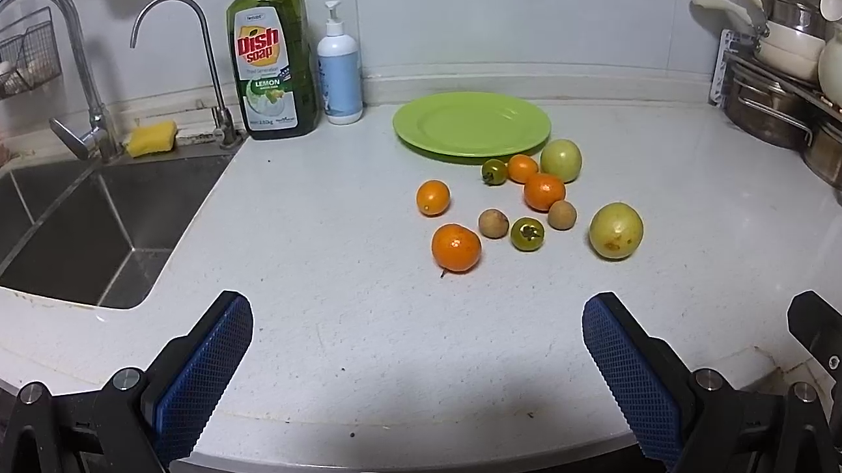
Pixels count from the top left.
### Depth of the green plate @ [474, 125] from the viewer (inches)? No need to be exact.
Roughly 23 inches.

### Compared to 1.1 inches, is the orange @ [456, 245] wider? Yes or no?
Yes.

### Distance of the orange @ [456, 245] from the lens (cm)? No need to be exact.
Roughly 31 centimetres.

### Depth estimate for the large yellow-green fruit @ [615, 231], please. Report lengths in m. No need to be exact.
Roughly 0.31 metres.

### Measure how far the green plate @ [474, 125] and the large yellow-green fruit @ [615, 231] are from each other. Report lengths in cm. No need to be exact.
Roughly 31 centimetres.

